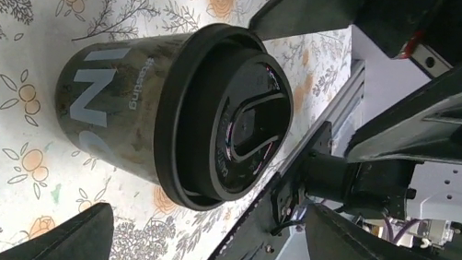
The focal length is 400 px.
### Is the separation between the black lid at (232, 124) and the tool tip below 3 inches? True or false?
true

